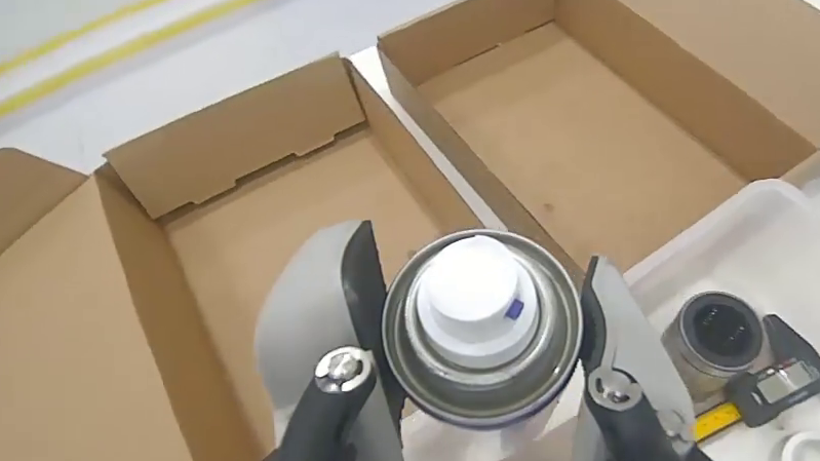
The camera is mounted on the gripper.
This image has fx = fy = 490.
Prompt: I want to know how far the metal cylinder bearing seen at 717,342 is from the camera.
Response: ~298mm

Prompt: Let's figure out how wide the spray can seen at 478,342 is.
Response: ~46mm

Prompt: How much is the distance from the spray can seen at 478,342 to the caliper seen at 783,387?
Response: ~304mm

